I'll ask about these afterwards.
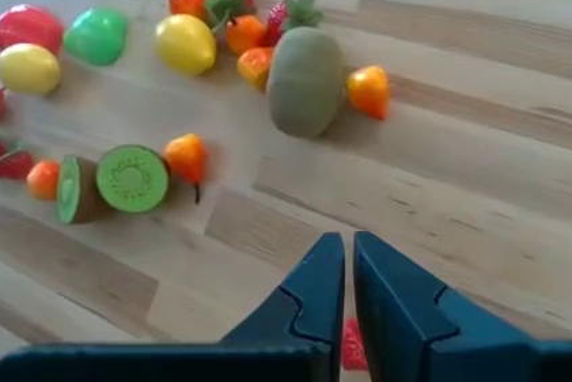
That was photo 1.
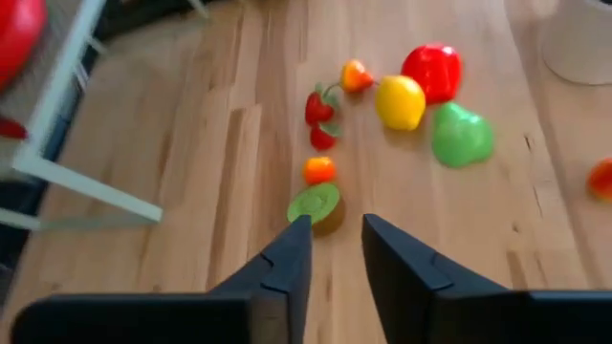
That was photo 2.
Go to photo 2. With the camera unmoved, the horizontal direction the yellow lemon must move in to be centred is left.
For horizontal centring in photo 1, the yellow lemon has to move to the right.
